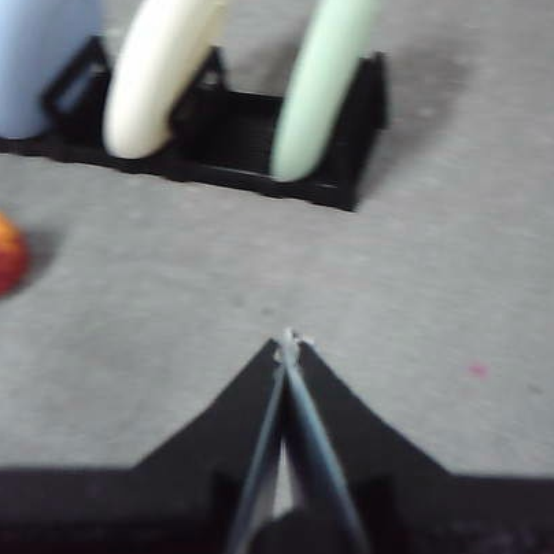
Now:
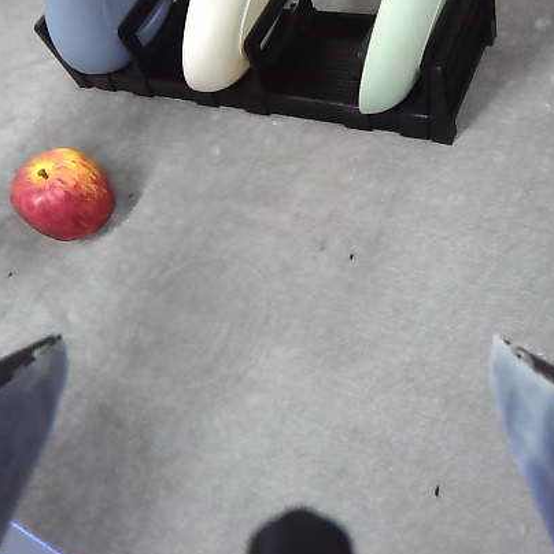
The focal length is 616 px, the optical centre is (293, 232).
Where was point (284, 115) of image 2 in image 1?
[201, 183]
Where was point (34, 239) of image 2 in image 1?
out of view
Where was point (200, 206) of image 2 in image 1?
[119, 266]
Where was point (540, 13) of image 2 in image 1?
[425, 103]
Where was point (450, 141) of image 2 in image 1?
[353, 209]
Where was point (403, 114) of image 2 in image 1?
[312, 184]
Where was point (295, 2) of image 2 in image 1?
[212, 82]
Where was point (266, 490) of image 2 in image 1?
hidden
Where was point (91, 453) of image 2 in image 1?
hidden
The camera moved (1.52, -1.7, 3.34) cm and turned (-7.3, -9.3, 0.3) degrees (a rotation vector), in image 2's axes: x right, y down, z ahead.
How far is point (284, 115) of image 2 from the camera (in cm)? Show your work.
In image 1: (201, 183)
Lens distortion: small
Without the rotation = (201, 183) rotated by (7.3, 9.3, -0.3) degrees = (301, 104)
Parallax in x = 301 − 284 = 17 px
Pixels from centre = 301 − 293 = 8 px
Depth = (focal length × move right − pixels from centre × move ahead) / parallax = (616 × 1.52 − 8 × 3.34) / 17 = (936.32 − 26.72) / 17 = 909.6 / 17 = 53.5 cm
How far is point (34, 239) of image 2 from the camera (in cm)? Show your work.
In image 1: out of view, so can't triangulate
Depth by eye ≈ 54.7 cm
